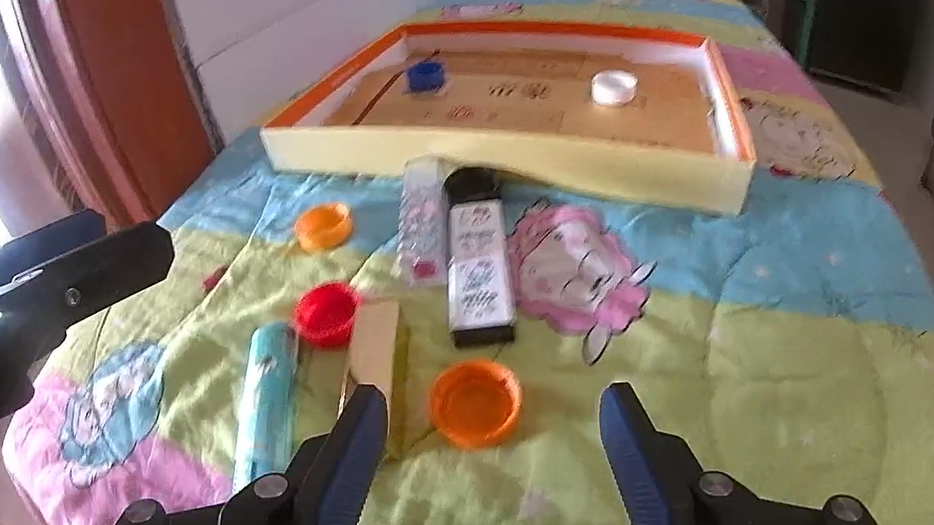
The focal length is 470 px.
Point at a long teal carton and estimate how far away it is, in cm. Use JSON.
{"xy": [266, 399], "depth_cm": 16.1}
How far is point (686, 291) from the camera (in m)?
0.195
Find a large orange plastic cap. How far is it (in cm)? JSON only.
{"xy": [476, 403], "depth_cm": 16.3}
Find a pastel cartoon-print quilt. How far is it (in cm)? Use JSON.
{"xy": [769, 350], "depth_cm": 16.9}
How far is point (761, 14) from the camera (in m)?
1.700
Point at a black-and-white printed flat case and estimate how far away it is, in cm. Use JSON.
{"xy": [477, 266], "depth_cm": 20.2}
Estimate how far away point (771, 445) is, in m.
0.140
